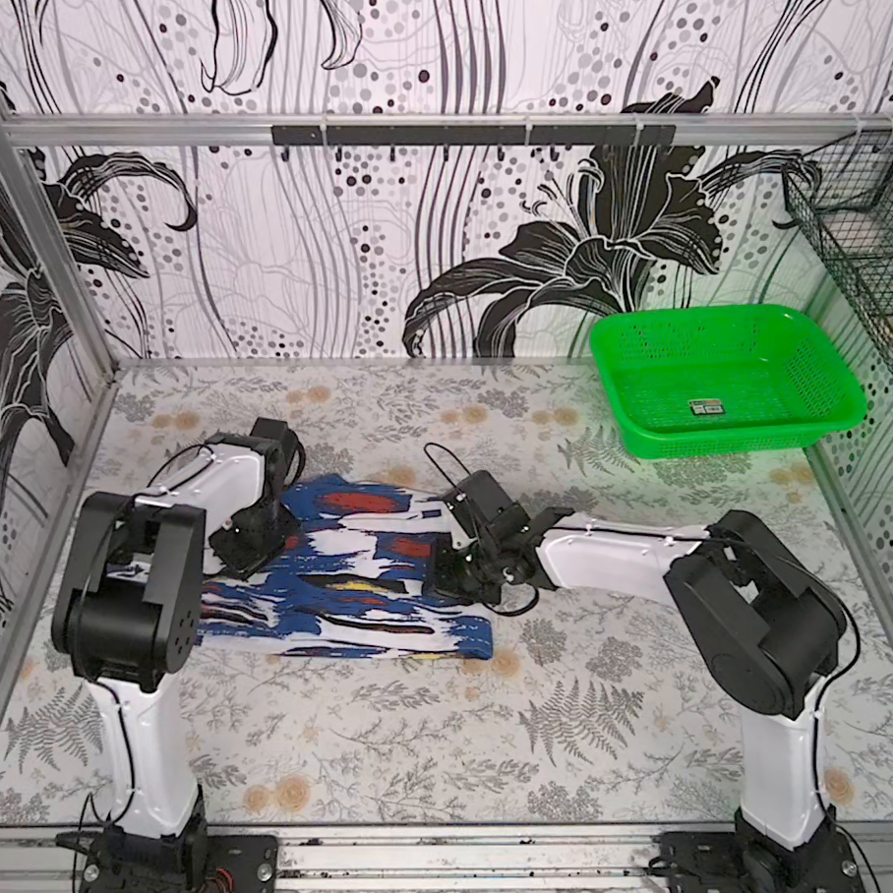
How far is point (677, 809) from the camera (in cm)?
79.3
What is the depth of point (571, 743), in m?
0.84
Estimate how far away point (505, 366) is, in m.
1.25
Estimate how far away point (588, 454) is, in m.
1.11
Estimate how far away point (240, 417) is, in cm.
116.6
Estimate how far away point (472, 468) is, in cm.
109.9
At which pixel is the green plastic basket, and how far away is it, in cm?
(673, 388), 118.5 cm
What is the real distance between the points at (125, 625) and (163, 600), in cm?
3.4
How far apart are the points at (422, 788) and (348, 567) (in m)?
0.28
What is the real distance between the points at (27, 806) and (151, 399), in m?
0.61
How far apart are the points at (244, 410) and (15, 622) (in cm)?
44.3
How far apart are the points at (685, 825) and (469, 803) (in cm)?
23.4
